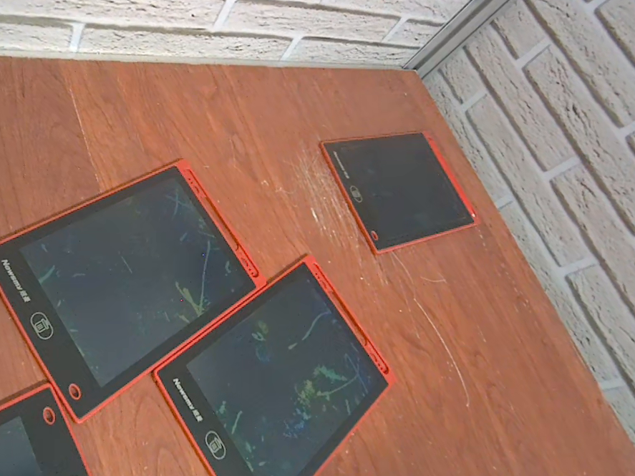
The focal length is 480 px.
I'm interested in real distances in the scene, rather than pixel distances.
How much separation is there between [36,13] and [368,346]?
1.473ft

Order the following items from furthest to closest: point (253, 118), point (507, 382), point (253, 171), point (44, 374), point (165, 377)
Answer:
point (507, 382), point (253, 118), point (253, 171), point (165, 377), point (44, 374)

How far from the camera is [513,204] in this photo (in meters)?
0.818

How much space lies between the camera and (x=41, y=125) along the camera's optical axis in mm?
388

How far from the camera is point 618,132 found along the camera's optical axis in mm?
729

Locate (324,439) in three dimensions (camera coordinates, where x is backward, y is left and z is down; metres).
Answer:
(-0.441, -0.002, 0.164)

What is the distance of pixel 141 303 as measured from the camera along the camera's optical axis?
380mm

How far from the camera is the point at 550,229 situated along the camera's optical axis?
792 millimetres

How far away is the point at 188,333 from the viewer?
39.8 centimetres

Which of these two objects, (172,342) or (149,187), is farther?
(149,187)

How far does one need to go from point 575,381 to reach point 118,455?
0.590 metres

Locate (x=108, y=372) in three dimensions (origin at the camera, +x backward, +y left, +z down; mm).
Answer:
(-339, 157, 97)

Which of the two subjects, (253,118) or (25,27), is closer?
(25,27)

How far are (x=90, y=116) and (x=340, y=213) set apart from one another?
11.77 inches

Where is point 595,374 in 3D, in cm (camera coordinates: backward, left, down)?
(-78.8, -34.8, 17.0)

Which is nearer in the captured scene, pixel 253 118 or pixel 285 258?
pixel 285 258

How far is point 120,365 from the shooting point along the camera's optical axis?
13.69 inches

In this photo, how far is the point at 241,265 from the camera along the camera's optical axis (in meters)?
0.462

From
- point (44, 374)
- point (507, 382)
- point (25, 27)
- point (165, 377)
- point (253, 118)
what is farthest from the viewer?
point (507, 382)

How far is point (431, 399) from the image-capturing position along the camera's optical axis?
0.547 m

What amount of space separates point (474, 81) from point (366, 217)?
1.116 ft

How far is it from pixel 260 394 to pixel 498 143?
56.1cm

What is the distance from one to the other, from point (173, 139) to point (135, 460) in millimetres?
290
